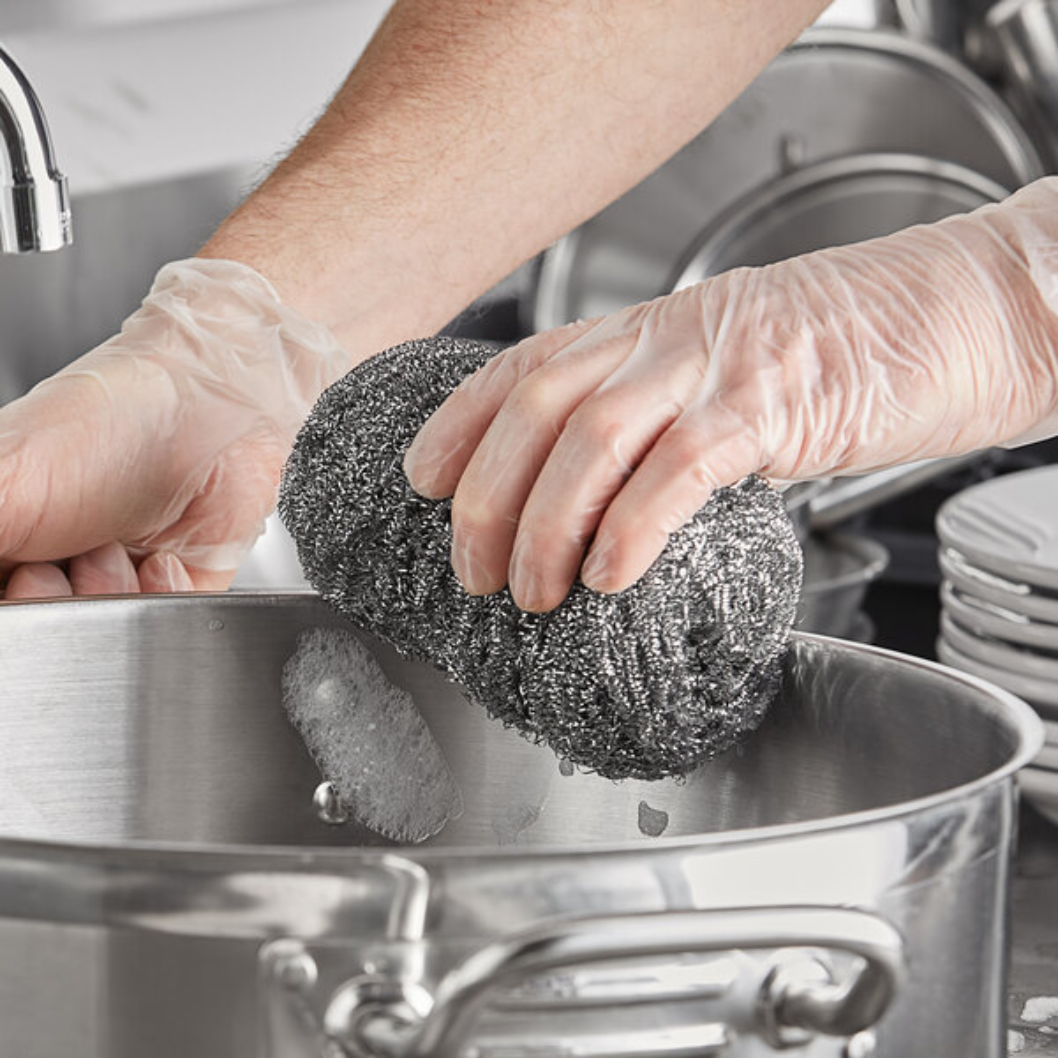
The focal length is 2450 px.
Question: Could you estimate how far the metal pot lid at (778, 143) is from the camera?
Answer: 139.3 centimeters

Question: Point (288, 113) vs the metal mesh scrubber at (572, 653): is the first one nearer the camera?
Answer: nope

Question: Which one is more in the foreground, point (48, 462) or point (907, 515)?
Answer: point (48, 462)

Question: Estimate how far from the lens point (591, 37) is.
Answer: 95.5 centimeters

